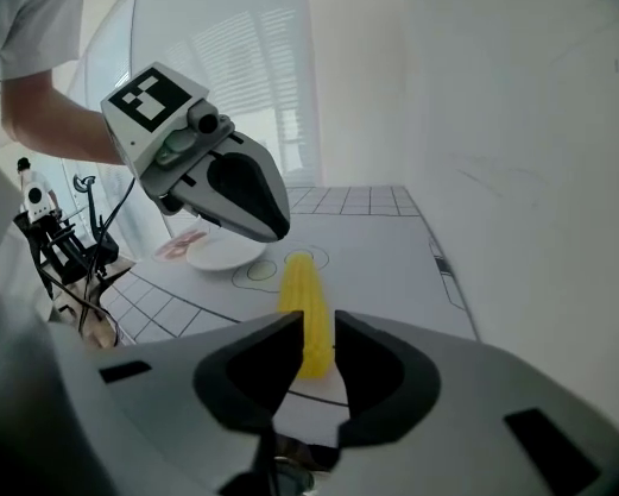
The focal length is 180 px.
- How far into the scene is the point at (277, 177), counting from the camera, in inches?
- 6.4 in
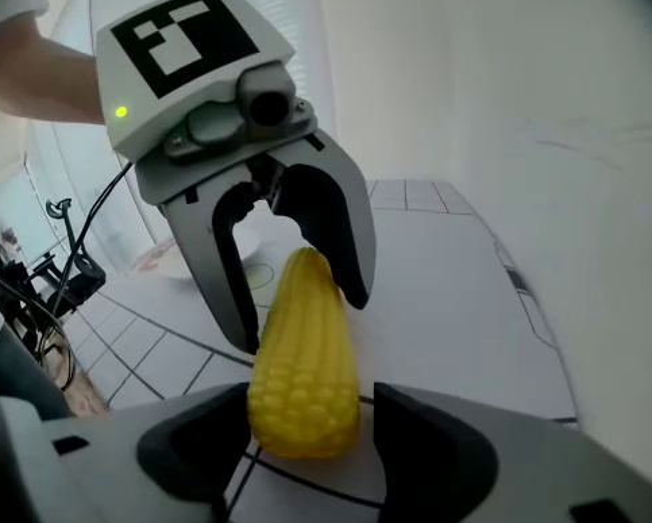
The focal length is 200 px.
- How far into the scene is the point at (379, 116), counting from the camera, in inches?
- 17.1 in
